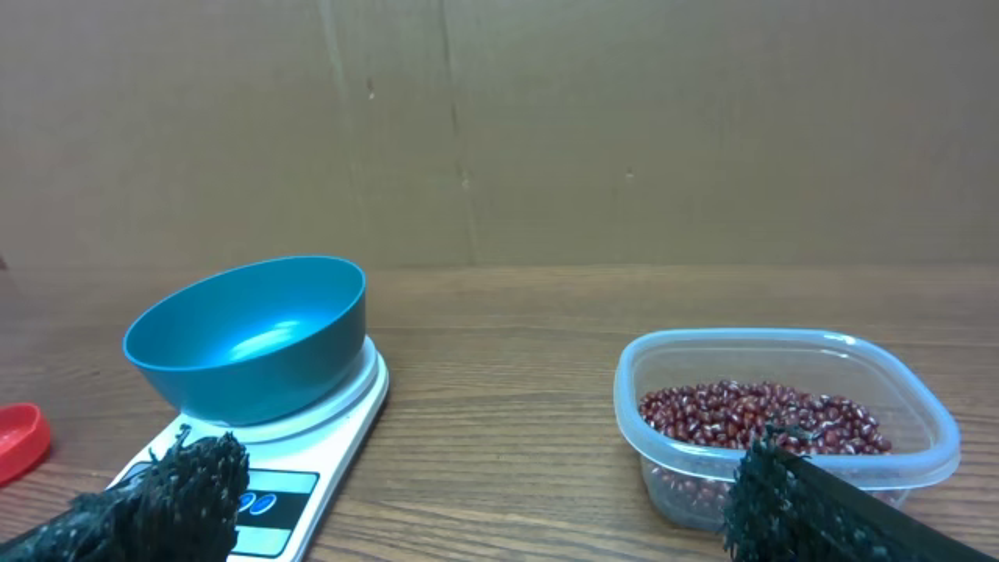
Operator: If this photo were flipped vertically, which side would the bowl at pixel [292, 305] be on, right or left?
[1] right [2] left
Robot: 2
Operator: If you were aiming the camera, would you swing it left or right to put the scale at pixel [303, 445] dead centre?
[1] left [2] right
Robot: 1
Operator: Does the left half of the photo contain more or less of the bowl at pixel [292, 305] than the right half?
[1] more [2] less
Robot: 1
